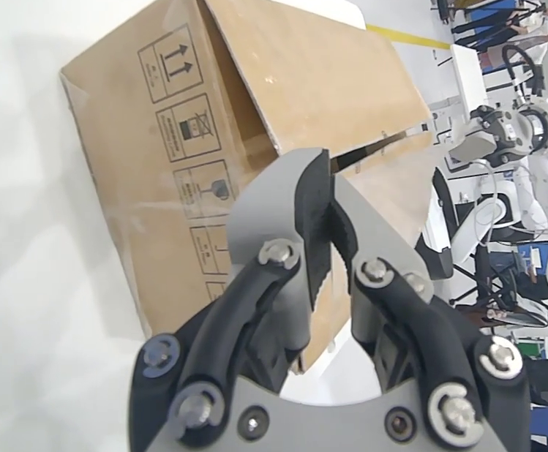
[INFO] estimated depth of point (396, 97) (inches): 13
[INFO] distance camera to point (462, 233) (inches): 79
[INFO] depth reading for point (156, 344) (inches): 3
